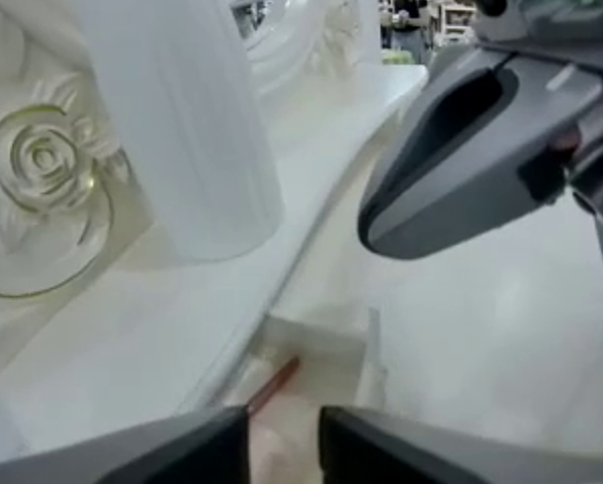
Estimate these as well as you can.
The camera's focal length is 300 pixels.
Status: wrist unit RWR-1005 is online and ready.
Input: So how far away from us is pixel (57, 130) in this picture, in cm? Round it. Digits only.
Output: 15
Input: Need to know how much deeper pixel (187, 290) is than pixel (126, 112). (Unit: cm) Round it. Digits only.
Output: 5
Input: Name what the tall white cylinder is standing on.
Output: A white surface with a curved edge
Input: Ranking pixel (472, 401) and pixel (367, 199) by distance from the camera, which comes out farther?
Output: pixel (472, 401)
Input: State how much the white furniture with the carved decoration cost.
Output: I can't tell from the photo how much the furniture cost.
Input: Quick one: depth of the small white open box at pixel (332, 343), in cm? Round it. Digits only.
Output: 18
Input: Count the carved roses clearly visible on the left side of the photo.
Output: There is one carved rose on the left.
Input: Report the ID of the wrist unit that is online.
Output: The wrist unit that is online is RWR-1005.
